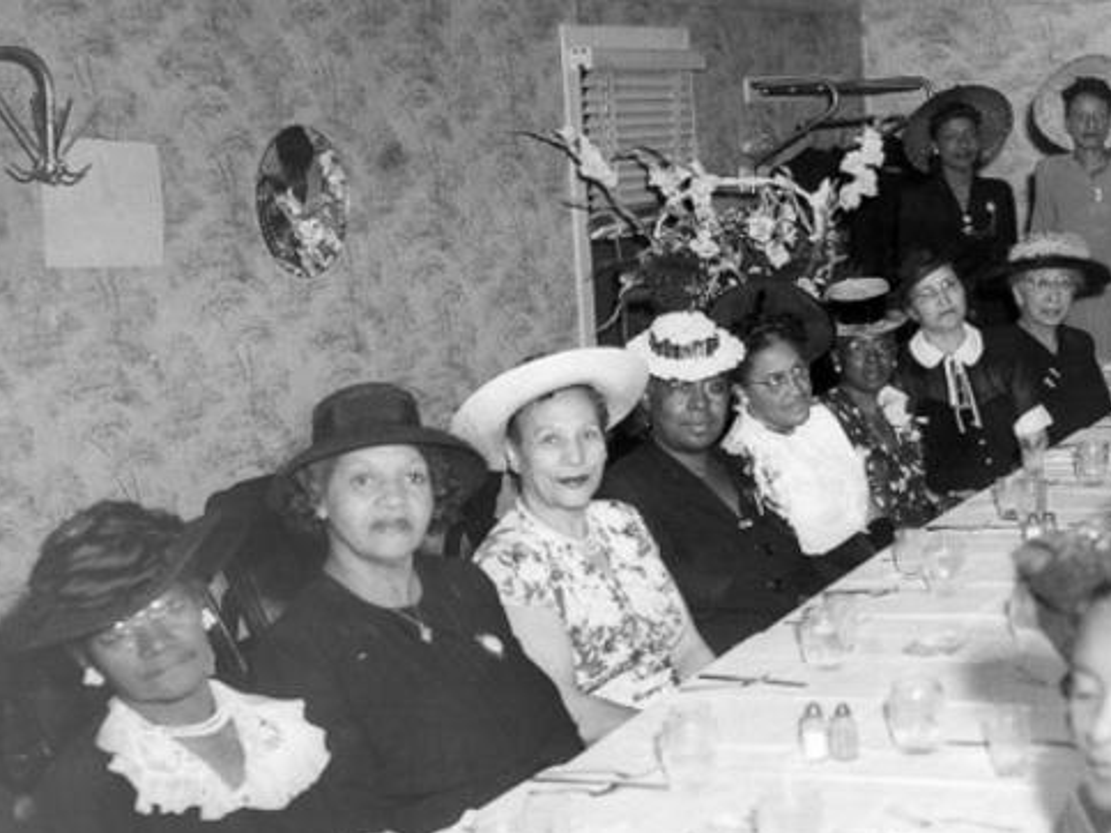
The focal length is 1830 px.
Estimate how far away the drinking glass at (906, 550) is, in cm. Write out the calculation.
Opposite edges: (908, 528), (908, 578)
Actual span ~ 10.6 cm
Apparent span = 578 - 528 = 50 px
Depth = focal length * actual span / apparent span = 1830 * 10.6 / 50 = 388.0 cm
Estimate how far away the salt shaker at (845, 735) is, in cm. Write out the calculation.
Opposite edges: (842, 702), (844, 761)
Actual span ~ 8.7 cm
Apparent span = sqrt((844 - 842)**2 + (761 - 702)**2) = 59 px
Depth = focal length * actual span / apparent span = 1830 * 8.7 / 59 = 269.8 cm
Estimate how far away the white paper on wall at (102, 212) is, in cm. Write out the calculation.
Opposite edges: (102, 138), (102, 268)
Actual span ~ 31.6 cm
Apparent span = 268 - 138 = 130 px
Depth = focal length * actual span / apparent span = 1830 * 31.6 / 130 = 444.8 cm
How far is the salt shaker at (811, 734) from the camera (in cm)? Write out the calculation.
Opposite edges: (812, 700), (813, 761)
Actual span ~ 9.0 cm
Apparent span = sqrt((813 - 812)**2 + (761 - 700)**2) = 61 px
Depth = focal length * actual span / apparent span = 1830 * 9.0 / 61 = 270.0 cm
